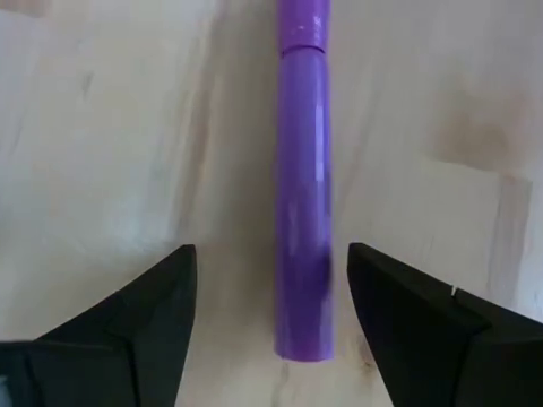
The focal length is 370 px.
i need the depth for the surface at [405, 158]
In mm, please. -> about 132 mm
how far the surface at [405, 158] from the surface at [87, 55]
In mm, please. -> about 115 mm
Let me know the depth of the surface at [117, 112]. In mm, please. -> about 120 mm
